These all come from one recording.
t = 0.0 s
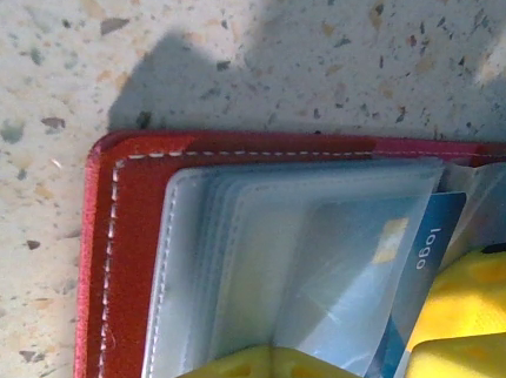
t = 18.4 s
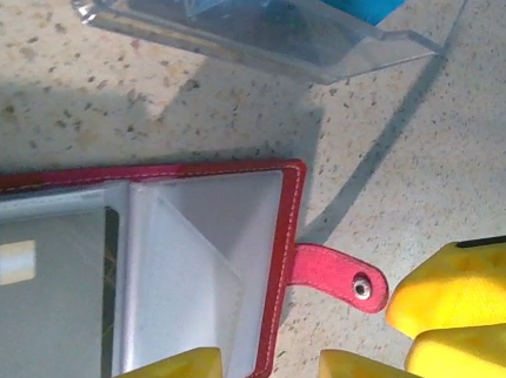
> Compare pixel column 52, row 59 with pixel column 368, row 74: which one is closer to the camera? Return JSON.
{"estimate": "pixel column 52, row 59"}
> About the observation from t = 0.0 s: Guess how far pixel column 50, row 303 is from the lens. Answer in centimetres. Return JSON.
{"estimate_cm": 7.1}
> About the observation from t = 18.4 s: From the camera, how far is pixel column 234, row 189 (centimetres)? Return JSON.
{"estimate_cm": 16.1}
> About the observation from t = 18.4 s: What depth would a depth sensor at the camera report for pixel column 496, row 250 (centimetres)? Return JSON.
{"estimate_cm": 15.9}
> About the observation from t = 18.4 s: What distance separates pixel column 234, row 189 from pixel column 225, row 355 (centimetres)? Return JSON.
{"estimate_cm": 7.1}
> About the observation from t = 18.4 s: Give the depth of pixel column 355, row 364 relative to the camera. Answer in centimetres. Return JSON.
{"estimate_cm": 7.9}
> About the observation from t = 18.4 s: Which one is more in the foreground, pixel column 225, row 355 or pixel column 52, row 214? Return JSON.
{"estimate": "pixel column 52, row 214"}
